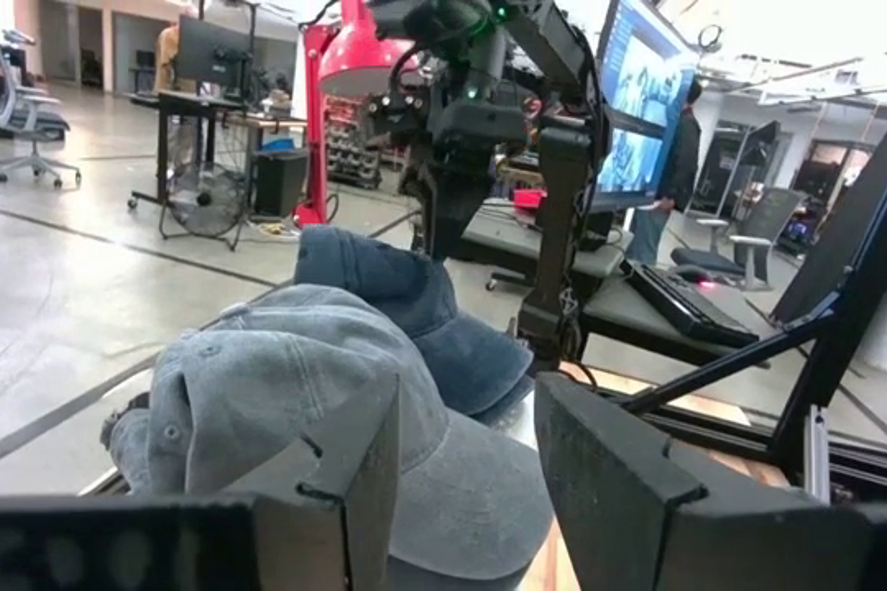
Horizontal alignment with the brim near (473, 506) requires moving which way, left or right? right
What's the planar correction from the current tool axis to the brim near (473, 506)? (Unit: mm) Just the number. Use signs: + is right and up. 13, -117
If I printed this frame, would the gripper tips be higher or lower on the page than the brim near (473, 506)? Higher
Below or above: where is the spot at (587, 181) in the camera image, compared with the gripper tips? Above
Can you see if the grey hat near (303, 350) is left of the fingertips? Yes
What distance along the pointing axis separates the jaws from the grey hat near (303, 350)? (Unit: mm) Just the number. 109
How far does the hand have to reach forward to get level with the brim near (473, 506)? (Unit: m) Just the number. 0.101
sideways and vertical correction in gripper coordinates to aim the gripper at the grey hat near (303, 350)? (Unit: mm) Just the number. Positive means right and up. -61, -42
